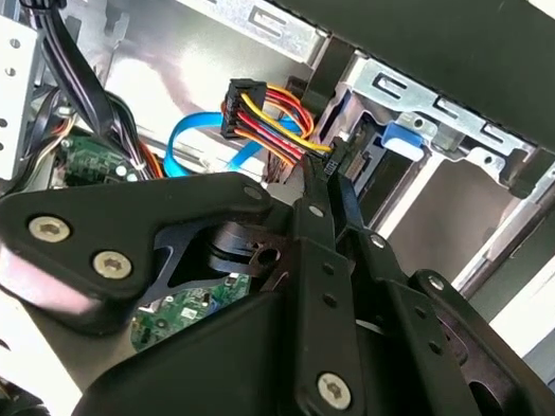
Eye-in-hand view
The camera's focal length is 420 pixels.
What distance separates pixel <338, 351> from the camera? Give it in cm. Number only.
7.3
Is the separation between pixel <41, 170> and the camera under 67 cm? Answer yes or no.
yes
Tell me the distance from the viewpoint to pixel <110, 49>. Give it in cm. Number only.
24.0
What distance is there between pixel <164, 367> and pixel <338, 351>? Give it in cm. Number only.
2.9
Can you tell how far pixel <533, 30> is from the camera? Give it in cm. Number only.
13.2
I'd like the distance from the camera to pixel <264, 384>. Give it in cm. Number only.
7.0
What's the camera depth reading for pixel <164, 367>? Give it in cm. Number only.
6.5
